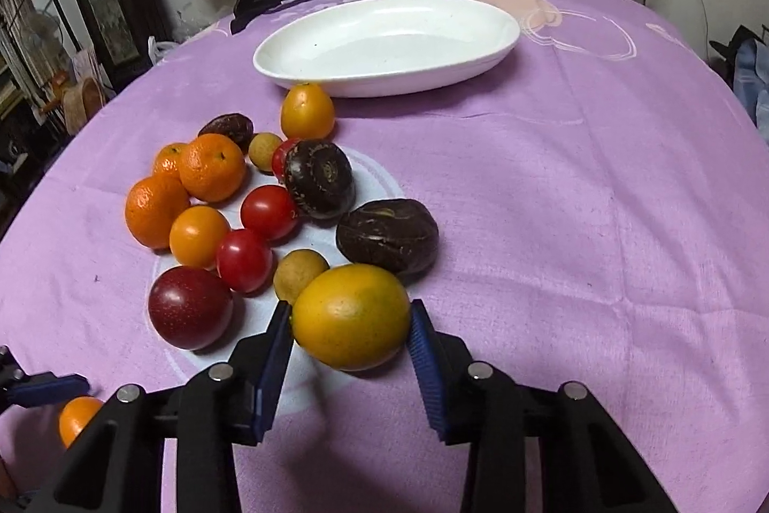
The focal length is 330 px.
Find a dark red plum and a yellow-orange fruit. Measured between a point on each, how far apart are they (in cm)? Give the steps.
Dark red plum: pixel (190, 307), depth ≈ 12.1 cm
Yellow-orange fruit: pixel (351, 315), depth ≈ 10.1 cm
Gap in the image plane ≈ 6.7 cm
Depth gap = 12.1 - 10.1 = 2.0 cm
Total distance = √(gap in the image plane² + depth gap²) = √(6.7² + 2.0²) = 7.0 cm
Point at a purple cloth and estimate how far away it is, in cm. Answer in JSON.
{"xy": [597, 224], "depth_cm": 13.2}
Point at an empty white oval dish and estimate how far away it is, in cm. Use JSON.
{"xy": [386, 46], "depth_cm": 29.7}
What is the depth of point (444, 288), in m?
0.14
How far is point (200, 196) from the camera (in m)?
0.19
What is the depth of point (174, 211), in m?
0.17
